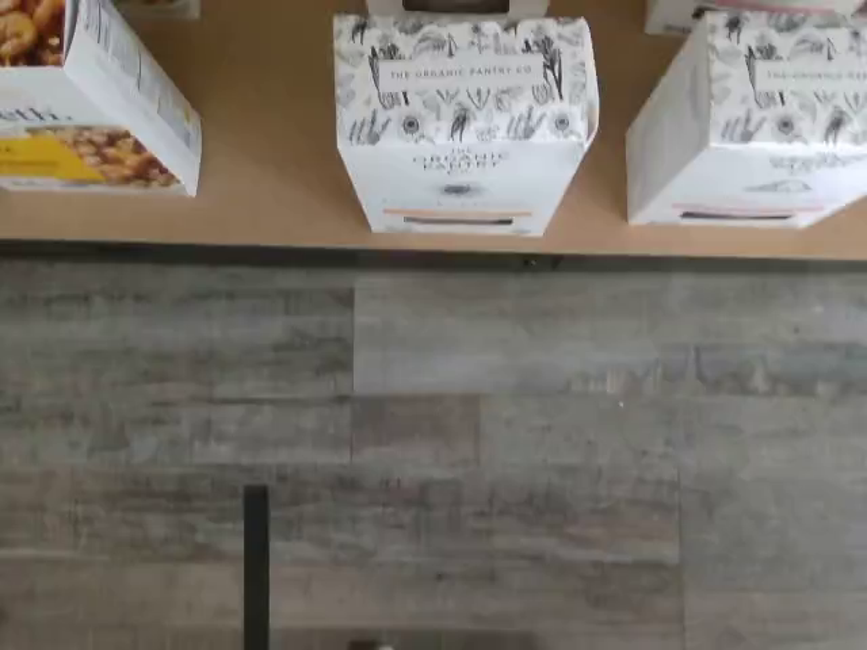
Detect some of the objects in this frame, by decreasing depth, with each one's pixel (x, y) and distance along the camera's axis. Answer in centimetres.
- white yellow food box: [84, 104], 40.9 cm
- white patterned box: [760, 118], 38.8 cm
- white patterned box: [445, 125], 38.5 cm

